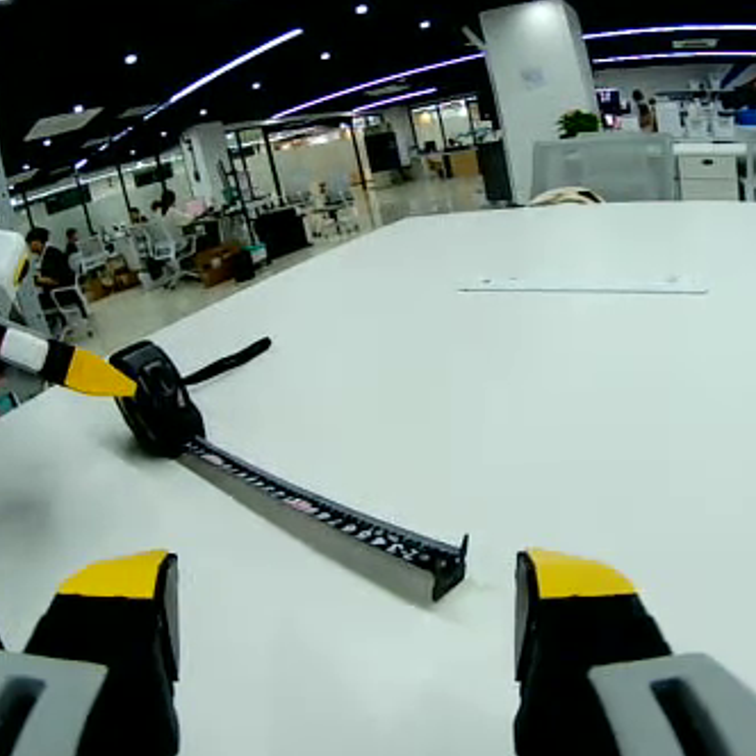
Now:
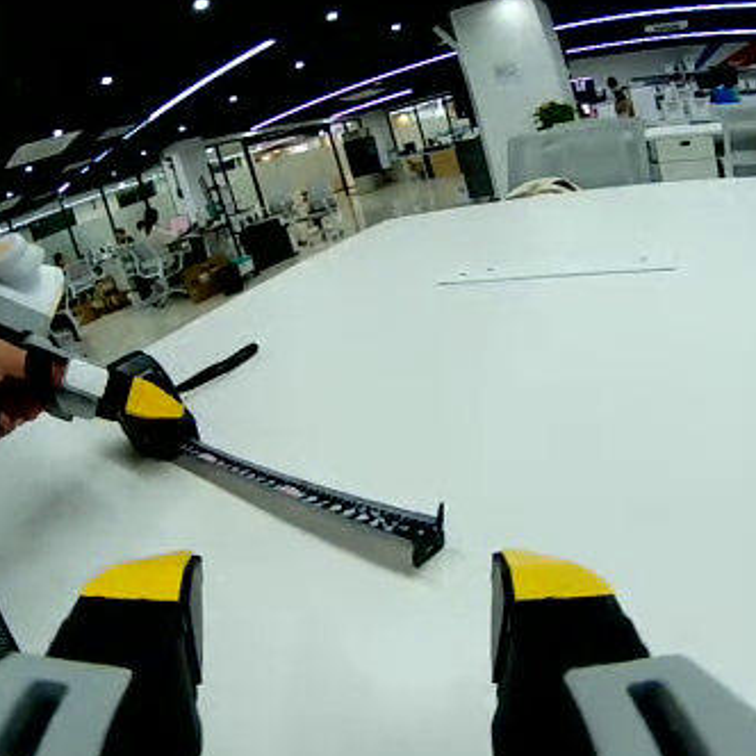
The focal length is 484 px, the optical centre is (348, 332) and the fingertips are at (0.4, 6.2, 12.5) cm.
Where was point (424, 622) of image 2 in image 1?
[444, 656]
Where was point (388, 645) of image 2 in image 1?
[403, 680]
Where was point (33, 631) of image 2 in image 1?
[14, 625]
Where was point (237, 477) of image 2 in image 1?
[245, 483]
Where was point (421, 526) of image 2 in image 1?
[443, 557]
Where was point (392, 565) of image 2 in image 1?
[410, 596]
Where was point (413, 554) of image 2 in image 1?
[433, 587]
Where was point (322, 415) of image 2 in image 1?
[335, 422]
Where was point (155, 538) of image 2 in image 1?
[152, 537]
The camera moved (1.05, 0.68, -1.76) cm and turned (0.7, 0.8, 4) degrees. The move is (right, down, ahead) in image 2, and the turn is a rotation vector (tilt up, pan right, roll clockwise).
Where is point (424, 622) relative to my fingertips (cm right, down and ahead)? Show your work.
Match in image 1: (444, 656)
Lens distortion: too large to triangulate
Depth ≈ 17.3 cm
Right of the camera ≈ 3.1 cm
Down from the camera ≈ 12.0 cm
From the fingertips = (right, down, depth) - fingertips = (3.1, 12.0, 17.3) - (0.4, 6.2, 12.5) = (2.7, 5.8, 4.8) cm
Between the fingers? no
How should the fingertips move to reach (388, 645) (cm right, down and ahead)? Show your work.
Match in image 1: (403, 680)
Lens distortion: too large to triangulate
Depth ≈ 16.7 cm
Right of the camera ≈ 1.6 cm
Down from the camera ≈ 12.8 cm
From the fingertips = (right, down, depth) - fingertips = (1.6, 12.8, 16.7) - (0.4, 6.2, 12.5) = (1.2, 6.6, 4.2) cm
Between the fingers? no
